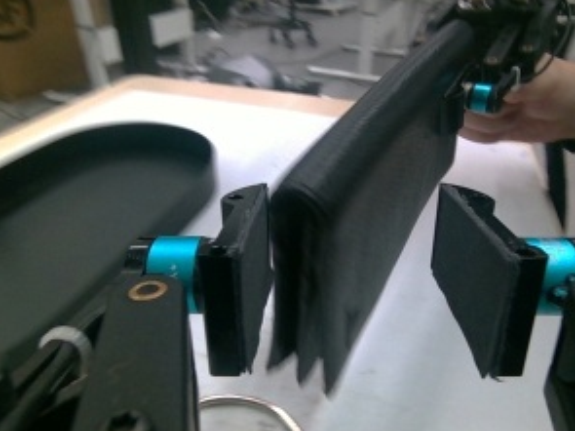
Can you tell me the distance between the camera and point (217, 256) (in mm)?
78

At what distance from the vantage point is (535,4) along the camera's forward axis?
24.6 centimetres

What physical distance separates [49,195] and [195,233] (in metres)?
0.138

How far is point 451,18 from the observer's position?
0.868ft

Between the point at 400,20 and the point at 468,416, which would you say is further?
the point at 400,20

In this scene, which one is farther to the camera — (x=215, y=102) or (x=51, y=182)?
(x=215, y=102)

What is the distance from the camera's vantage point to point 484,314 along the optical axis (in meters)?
0.080

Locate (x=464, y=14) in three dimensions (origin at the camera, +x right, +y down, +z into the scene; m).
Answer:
(0.112, -0.127, 0.258)

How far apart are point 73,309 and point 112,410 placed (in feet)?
0.646

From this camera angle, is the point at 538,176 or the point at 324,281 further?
the point at 538,176

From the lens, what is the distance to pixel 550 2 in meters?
0.247

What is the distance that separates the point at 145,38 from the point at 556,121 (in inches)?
47.83

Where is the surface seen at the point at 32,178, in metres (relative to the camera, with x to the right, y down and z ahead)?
(-0.212, -0.031, 0.365)

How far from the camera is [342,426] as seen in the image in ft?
0.645

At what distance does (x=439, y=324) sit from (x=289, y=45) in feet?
10.801

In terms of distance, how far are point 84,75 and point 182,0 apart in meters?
0.699

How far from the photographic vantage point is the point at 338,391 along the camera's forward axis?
211 mm

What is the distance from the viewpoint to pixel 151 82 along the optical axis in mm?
656

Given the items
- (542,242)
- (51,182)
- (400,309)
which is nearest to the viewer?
(542,242)

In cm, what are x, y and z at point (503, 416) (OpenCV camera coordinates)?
(10.6, 9.8, 19.9)

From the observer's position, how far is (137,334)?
0.062m

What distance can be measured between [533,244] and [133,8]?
1.353 metres

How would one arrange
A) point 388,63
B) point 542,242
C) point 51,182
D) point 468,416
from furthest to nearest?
point 388,63 → point 51,182 → point 468,416 → point 542,242
